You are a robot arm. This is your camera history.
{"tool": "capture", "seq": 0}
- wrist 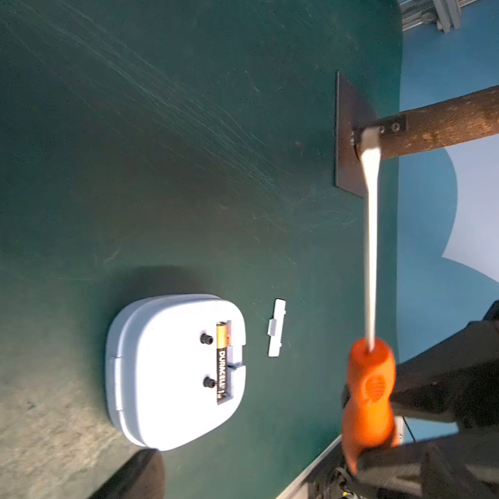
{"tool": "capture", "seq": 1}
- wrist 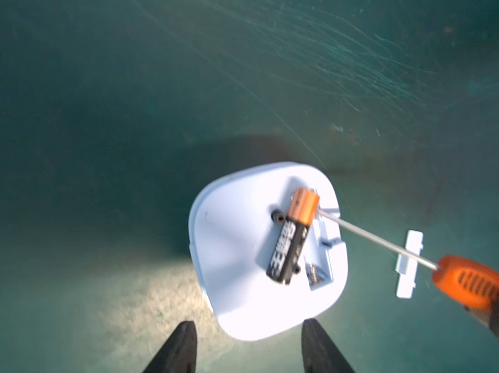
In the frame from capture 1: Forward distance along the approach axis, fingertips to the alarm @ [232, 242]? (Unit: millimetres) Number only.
35

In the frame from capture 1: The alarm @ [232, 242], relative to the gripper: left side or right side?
left

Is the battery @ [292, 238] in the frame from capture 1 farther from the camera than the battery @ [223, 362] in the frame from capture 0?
no

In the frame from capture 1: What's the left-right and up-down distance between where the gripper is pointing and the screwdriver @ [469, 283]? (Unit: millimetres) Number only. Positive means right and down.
(+96, -11)

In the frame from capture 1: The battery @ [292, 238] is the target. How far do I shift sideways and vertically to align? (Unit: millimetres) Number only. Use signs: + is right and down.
(+22, -15)

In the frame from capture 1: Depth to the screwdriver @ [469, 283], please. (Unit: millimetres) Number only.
98

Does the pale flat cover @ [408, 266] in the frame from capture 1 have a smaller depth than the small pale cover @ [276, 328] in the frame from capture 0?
yes

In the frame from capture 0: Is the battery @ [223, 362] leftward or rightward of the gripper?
left

